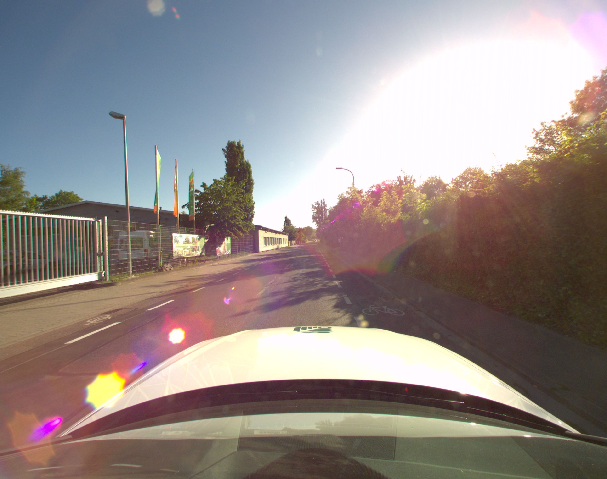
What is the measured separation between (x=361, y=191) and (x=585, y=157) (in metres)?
20.0

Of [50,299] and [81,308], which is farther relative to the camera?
[50,299]

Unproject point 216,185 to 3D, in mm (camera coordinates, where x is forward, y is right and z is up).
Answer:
(19081, -7074, 4321)

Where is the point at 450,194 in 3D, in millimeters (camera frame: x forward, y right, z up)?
(6846, 4428, 1323)

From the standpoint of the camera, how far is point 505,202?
490 centimetres

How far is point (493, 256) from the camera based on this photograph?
5194 mm

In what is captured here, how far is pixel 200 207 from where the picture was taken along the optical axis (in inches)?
825

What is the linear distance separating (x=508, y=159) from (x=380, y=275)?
5486 mm

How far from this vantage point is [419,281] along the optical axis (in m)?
7.80

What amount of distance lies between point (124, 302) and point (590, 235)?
34.8ft

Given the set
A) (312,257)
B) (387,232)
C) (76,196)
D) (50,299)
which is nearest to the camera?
(50,299)

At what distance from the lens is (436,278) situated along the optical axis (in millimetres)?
7426

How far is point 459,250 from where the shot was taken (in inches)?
254

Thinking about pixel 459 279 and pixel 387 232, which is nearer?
pixel 459 279

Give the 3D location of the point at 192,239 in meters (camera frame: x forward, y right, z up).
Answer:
(16.14, -7.59, 0.03)

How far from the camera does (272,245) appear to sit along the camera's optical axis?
1689 inches

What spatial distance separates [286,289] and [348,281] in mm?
2446

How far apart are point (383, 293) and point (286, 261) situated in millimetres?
10904

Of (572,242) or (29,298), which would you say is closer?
(572,242)

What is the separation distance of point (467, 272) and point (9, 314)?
11471mm

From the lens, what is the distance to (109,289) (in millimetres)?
8324

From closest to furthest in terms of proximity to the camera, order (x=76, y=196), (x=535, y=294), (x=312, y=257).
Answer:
(x=535, y=294)
(x=312, y=257)
(x=76, y=196)

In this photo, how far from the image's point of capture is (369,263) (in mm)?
13918
